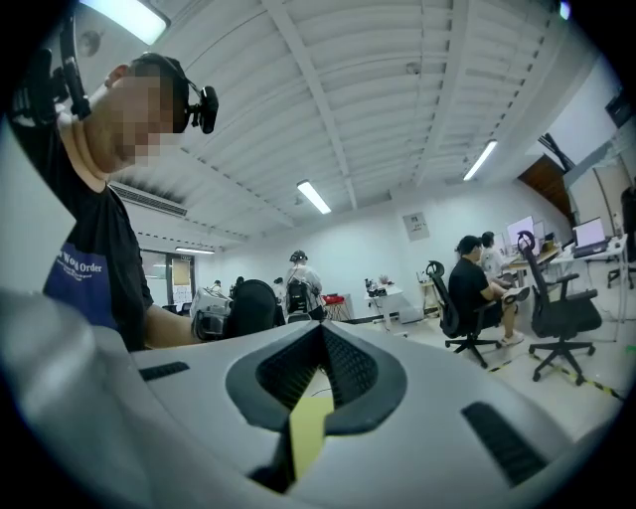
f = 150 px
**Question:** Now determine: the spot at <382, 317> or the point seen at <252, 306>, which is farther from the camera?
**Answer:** The spot at <382, 317> is further away.

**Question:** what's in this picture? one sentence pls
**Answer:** A fisheye wrist-camera view of a white-walled office or lab, with gripper jaws in front, a person wearing a head-mounted device on the left, and people sitting near desks in the background.

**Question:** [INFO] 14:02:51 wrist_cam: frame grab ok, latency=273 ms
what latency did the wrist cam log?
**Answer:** 273 ms

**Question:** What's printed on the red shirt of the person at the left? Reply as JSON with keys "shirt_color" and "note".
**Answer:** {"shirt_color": "black", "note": "The shirt isn't red; it's black with a blue patch, and the readable part of the print includes the word Order."}

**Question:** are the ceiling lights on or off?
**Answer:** The ceiling lights are on.

